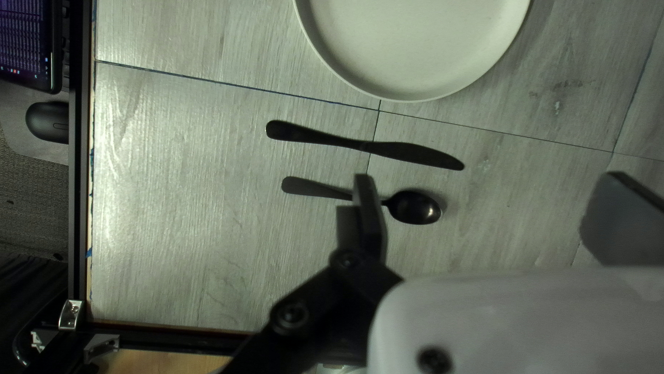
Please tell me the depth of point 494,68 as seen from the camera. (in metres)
0.426 metres
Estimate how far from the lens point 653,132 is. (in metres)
0.466 metres
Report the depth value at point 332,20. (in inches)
15.5 inches
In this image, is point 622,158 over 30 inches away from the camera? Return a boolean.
false
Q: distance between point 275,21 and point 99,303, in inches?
15.3 inches
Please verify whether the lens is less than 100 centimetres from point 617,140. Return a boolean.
true
